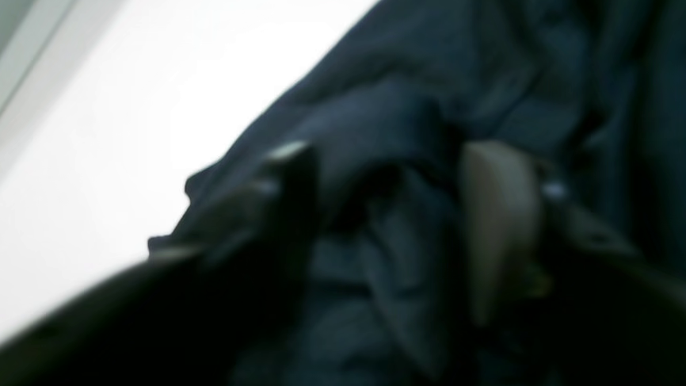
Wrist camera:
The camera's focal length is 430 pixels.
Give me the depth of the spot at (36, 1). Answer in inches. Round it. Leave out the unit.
17
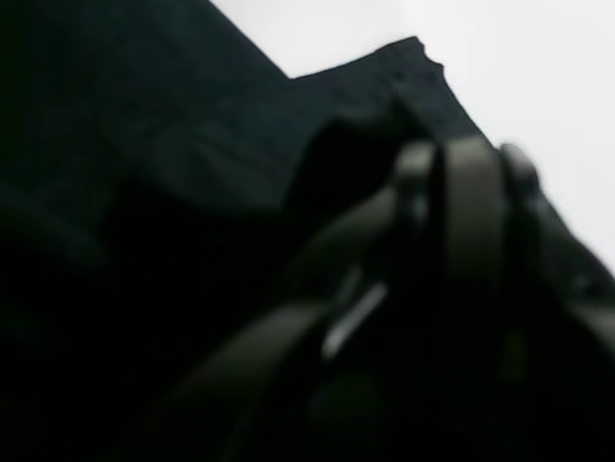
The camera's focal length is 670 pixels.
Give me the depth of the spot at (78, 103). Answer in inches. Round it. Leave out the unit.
8
